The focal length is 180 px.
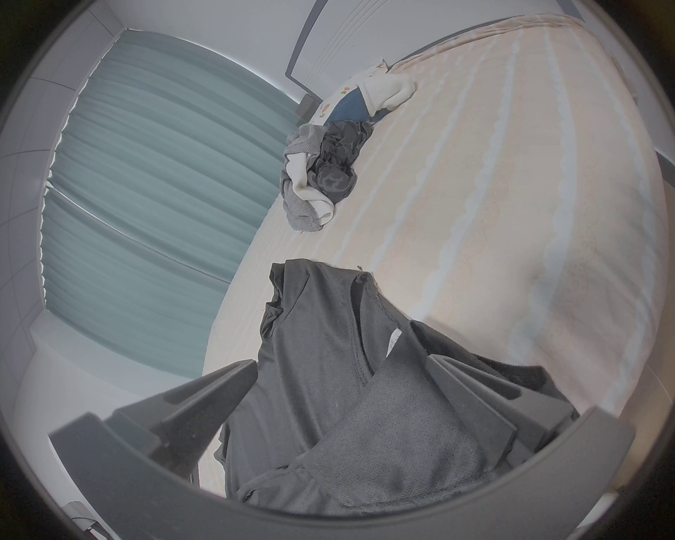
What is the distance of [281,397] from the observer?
222 millimetres

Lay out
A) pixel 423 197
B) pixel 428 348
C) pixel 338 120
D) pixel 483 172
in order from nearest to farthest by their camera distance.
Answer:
pixel 428 348
pixel 483 172
pixel 423 197
pixel 338 120

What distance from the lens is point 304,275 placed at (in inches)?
11.96

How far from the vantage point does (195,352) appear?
175.6 centimetres

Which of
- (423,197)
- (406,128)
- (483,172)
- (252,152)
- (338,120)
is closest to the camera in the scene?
(483,172)

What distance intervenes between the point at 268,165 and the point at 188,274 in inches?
48.77

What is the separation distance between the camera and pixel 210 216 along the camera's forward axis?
1318 millimetres

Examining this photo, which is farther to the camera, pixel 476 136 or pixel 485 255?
pixel 476 136

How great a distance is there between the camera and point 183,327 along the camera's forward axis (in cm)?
157.8

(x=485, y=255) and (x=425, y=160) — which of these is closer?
(x=485, y=255)

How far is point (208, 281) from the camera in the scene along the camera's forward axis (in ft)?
4.99

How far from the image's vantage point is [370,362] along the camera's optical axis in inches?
5.99

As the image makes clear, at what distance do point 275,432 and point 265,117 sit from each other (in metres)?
1.87

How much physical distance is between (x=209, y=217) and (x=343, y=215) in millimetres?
1537

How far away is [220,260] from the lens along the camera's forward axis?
1506 mm

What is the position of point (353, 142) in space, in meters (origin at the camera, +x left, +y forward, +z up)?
(-0.037, 0.375, 0.302)

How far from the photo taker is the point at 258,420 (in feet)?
0.79

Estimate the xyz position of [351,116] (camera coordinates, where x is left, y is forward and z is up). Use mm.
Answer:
(-33, 357, 371)

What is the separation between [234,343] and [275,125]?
1647mm

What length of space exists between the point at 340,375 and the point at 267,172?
1.66 m

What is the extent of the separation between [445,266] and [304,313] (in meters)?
0.20

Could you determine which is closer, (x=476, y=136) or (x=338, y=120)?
(x=476, y=136)

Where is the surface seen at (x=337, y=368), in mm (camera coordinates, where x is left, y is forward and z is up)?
(0, 174, -101)
